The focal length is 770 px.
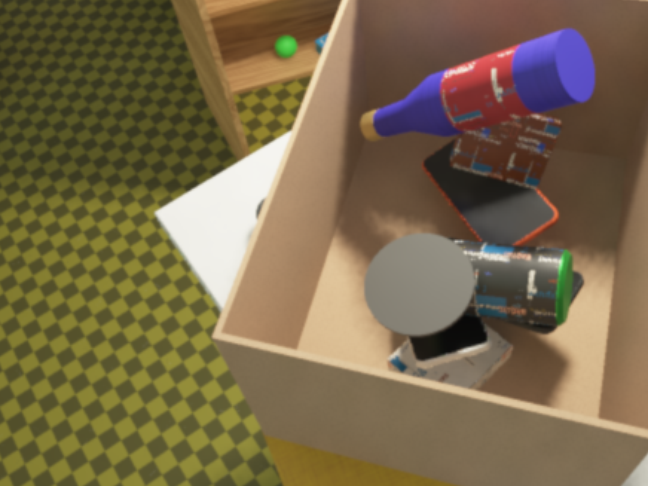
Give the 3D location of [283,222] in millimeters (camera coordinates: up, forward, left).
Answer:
(18, 648, 35)

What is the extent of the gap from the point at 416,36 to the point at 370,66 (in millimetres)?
72

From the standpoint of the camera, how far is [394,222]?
2.761ft

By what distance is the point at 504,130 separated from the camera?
0.745 metres

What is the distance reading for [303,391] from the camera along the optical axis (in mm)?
590

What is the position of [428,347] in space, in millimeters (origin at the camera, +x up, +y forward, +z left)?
(-93, 685, -93)

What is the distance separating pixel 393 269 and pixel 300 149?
13.3cm

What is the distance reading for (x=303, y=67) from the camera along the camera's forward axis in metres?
1.967

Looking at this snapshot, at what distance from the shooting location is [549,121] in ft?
2.419

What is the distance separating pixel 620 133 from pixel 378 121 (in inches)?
10.46

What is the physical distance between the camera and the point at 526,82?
628 mm

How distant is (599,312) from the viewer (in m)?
0.760

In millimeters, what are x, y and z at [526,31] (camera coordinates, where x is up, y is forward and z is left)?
(203, 742, -195)

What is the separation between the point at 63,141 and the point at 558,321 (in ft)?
5.226

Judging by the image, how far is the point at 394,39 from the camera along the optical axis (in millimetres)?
797

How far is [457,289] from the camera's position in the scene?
0.652 metres
